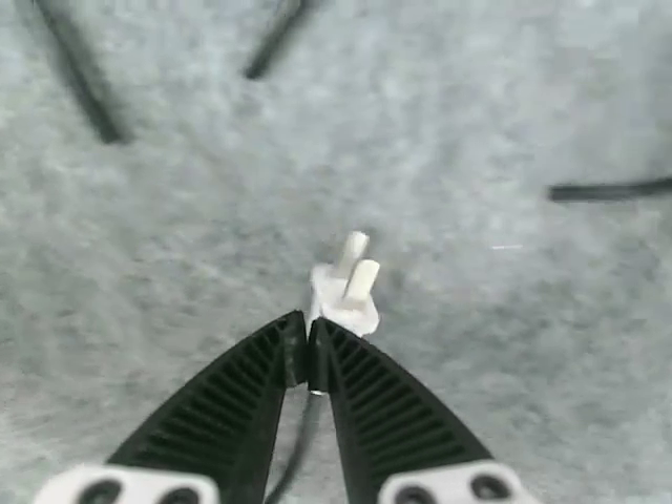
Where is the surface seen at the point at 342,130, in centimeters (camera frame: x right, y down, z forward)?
(-0.1, -3.1, 12.2)

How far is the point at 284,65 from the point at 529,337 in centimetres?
10.8

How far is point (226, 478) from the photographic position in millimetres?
80

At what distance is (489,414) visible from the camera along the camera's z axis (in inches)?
6.46

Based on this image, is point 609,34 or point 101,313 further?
point 101,313

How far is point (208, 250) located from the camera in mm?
138

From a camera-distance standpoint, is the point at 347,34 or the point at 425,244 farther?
the point at 425,244

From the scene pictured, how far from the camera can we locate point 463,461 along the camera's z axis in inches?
3.21

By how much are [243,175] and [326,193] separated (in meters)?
0.023

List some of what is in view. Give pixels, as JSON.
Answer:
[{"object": "two-prong plug", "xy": [348, 282]}]

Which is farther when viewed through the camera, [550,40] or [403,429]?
[550,40]

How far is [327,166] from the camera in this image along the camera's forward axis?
0.126 m

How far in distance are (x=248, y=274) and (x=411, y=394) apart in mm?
65

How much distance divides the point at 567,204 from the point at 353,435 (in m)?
0.085

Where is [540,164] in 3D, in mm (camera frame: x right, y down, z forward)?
(51, -23, 124)

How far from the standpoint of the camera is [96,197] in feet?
0.431

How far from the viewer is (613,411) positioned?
0.532 ft

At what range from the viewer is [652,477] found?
0.177 metres
